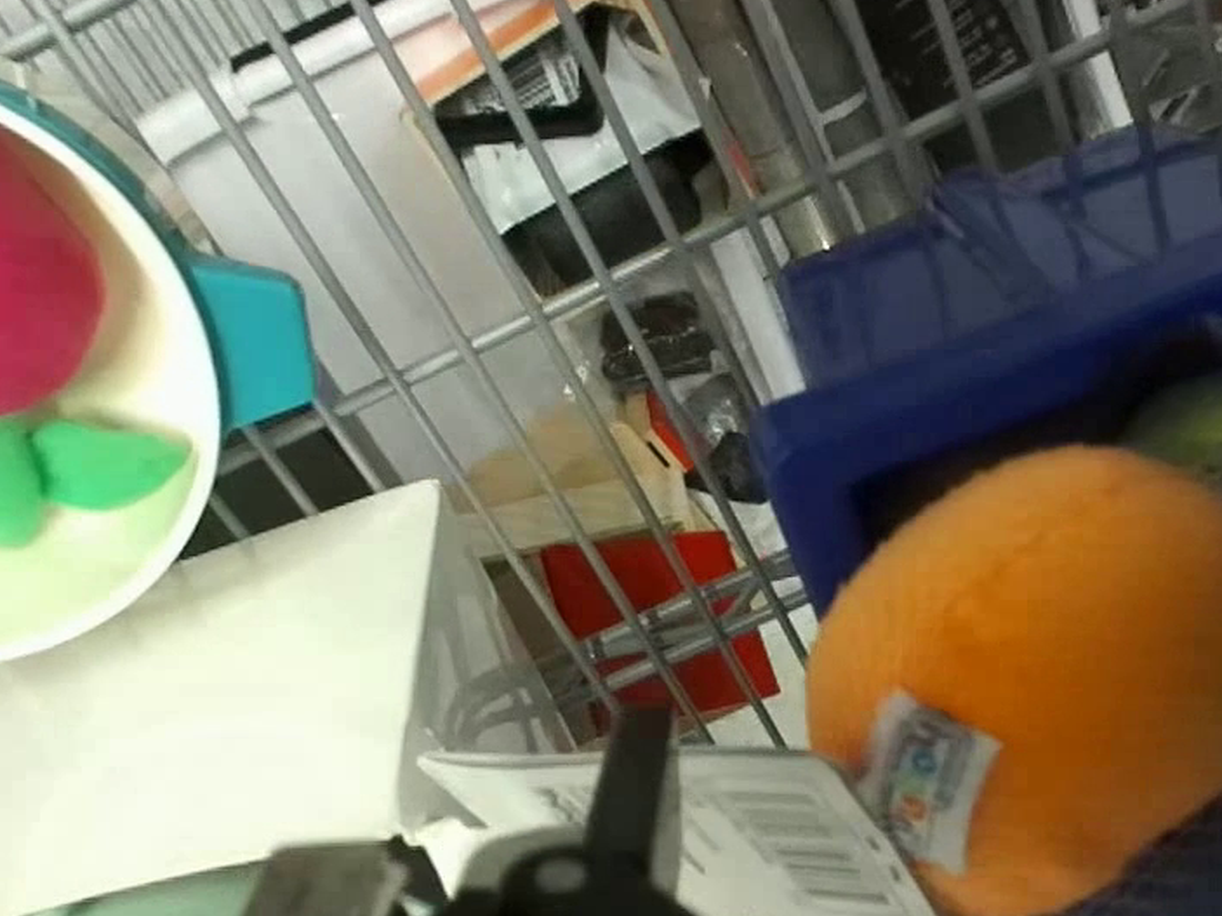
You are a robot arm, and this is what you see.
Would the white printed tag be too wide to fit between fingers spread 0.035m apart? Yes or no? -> No.
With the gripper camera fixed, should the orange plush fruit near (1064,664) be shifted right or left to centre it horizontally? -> Left.
